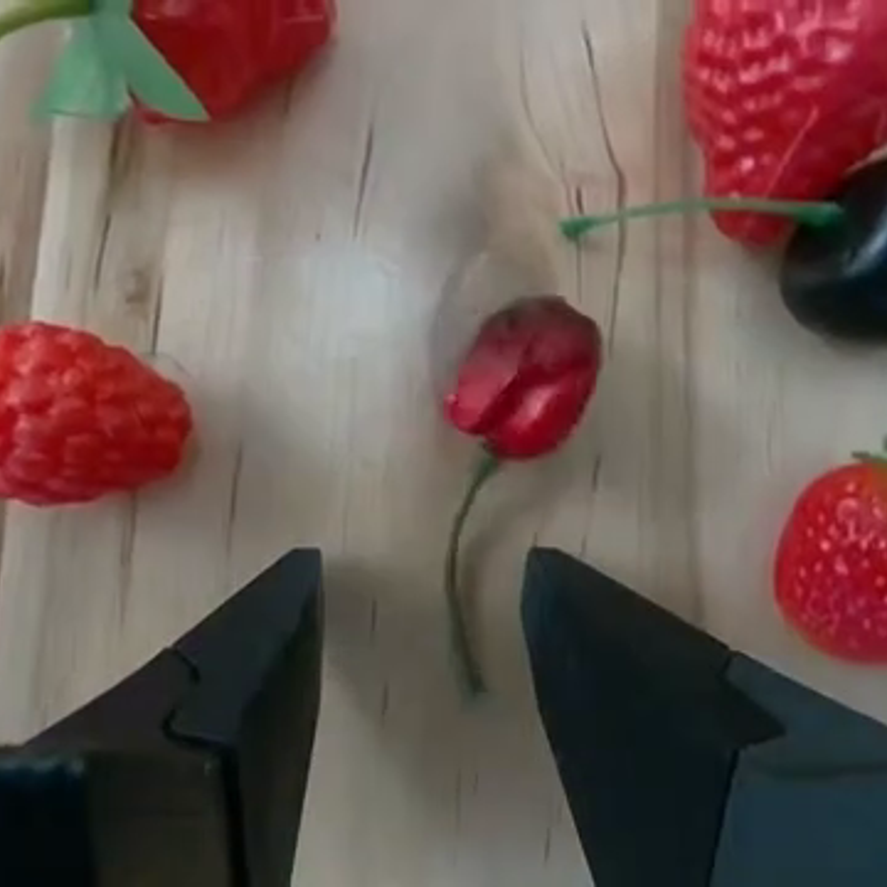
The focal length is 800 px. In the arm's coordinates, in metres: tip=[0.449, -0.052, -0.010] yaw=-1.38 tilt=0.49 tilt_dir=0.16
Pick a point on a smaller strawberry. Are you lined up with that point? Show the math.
Smaller strawberry: at (885, 555)
Where the gripper would land: (438, 588)
Gap right in the image ≈ 0.055 m
Gap up in the image ≈ 0.005 m
Image right, in the arm's axes = (cos(yaw), sin(yaw)) = (cos(-1.38), sin(-1.38)) = (0.190, -0.982)
Image up, in the arm's axes = (-sin(yaw), cos(yaw)) = (0.982, 0.190)
Move = gap right × image right + gap up × image up = 0.055 × (0.190, -0.982) + 0.005 × (0.982, 0.190) = (0.015, -0.053) m
New position = tip + move = (0.449, -0.052) + (0.015, -0.053) = (0.464, -0.105) m
Distance to move = √(0.015² + (-0.053)²) = 0.055 m
Lined up (within 0.02 m)? 0.055 ≥ 0.02, so no
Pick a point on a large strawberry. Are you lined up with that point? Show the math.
Large strawberry: at (809, 87)
Where the gripper would land: (438, 588)
Gap right in the image ≈ 0.043 m
Gap up in the image ≈ 0.061 m
Image right, in the arm's axes = (cos(yaw), sin(yaw)) = (cos(-1.38), sin(-1.38)) = (0.190, -0.982)
Image up, in the arm's axes = (-sin(yaw), cos(yaw)) = (0.982, 0.190)
Move = gap right × image right + gap up × image up = 0.043 × (0.190, -0.982) + 0.061 × (0.982, 0.190) = (0.068, -0.031) m
New position = tip + move = (0.449, -0.052) + (0.068, -0.031) = (0.517, -0.083) m
Distance to move = √(0.068² + (-0.031)²) = 0.075 m
Lined up (within 0.02 m)? 0.075 ≥ 0.02, so no
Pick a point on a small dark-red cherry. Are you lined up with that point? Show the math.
Small dark-red cherry: at (523, 375)
Where the gripper would land: (438, 588)
Gap right in the image ≈ 0.009 m
Gap up in the image ≈ 0.028 m
Image right, in the arm's axes = (cos(yaw), sin(yaw)) = (cos(-1.38), sin(-1.38)) = (0.190, -0.982)
Image up, in the arm's axes = (-sin(yaw), cos(yaw)) = (0.982, 0.190)
Move = gap right × image right + gap up × image up = 0.009 × (0.190, -0.982) + 0.028 × (0.982, 0.190) = (0.029, -0.004) m
New position = tip + move = (0.449, -0.052) + (0.029, -0.004) = (0.478, -0.056) m
Distance to move = √(0.029² + (-0.004)²) = 0.029 m
Lined up (within 0.02 m)? 0.029 ≥ 0.02, so no
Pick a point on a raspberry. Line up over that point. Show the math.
Raspberry: at (70, 415)
Where the gripper would land: (438, 588)
Gap right in the image ≈ -0.046 m
Gap up in the image ≈ 0.021 m
Image right, in the arm's axes = (cos(yaw), sin(yaw)) = (cos(-1.38), sin(-1.38)) = (0.190, -0.982)
Image up, in the arm's axes = (-sin(yaw), cos(yaw)) = (0.982, 0.190)
Move = gap right × image right + gap up × image up = -0.046 × (0.190, -0.982) + 0.021 × (0.982, 0.190) = (0.012, 0.049) m
New position = tip + move = (0.449, -0.052) + (0.012, 0.049) = (0.461, -0.003) m
Distance to move = √(0.012² + 0.049²) = 0.050 m
Lined up before the move (within 0.02 m)? 0.050 ≥ 0.02, so no
